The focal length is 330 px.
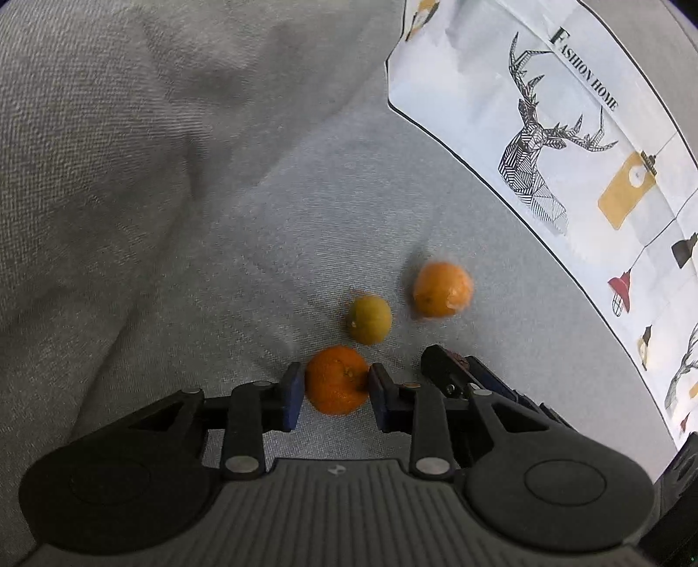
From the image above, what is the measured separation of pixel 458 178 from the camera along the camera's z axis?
0.904 ft

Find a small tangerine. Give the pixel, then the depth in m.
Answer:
[336,380], 0.138 m

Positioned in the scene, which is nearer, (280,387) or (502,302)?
(280,387)

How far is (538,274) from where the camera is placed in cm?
28.6

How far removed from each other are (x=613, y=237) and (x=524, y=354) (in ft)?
0.867

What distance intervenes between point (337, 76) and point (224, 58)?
0.120 meters

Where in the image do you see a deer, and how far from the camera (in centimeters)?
[545, 144], 30.7 centimeters

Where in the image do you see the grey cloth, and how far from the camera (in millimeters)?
(131, 175), 87 millimeters

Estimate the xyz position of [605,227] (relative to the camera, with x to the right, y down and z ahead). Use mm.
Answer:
(359, -87, 325)

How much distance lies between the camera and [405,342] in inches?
8.31

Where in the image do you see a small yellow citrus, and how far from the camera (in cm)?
(370, 319), 18.3 cm

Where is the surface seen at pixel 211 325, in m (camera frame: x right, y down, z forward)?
(-0.071, 0.018, 0.169)

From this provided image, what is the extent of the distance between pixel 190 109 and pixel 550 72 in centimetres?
40.2

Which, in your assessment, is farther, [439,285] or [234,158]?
[439,285]

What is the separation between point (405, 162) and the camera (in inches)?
10.03

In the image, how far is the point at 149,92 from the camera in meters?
0.071

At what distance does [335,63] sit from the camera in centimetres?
16.7

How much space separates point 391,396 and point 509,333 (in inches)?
7.50

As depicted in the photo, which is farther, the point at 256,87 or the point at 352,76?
the point at 352,76

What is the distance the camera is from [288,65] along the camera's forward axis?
12.5 cm

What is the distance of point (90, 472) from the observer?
0.151 ft
